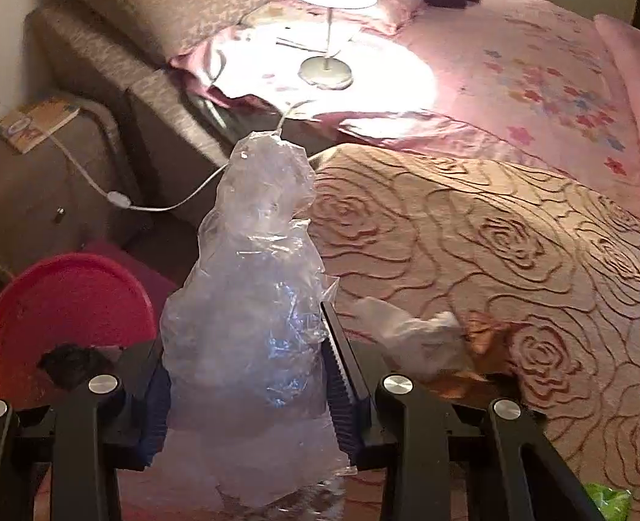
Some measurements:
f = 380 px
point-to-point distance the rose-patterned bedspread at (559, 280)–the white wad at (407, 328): 156 millimetres
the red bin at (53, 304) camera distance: 326 millimetres
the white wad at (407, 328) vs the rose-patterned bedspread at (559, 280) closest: The white wad
